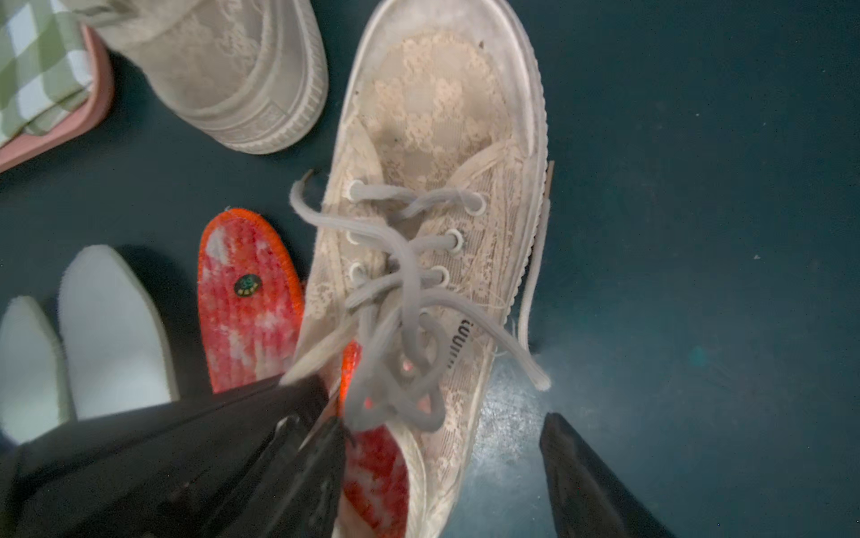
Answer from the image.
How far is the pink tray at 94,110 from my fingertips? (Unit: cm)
Looks like 27.9 cm.

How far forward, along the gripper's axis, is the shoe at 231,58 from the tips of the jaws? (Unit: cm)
It's 9.1 cm.

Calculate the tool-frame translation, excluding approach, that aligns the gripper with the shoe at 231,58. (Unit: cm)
Move the gripper 9.0 cm to the left and 10.4 cm up.

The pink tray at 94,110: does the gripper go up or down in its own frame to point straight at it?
Go up.

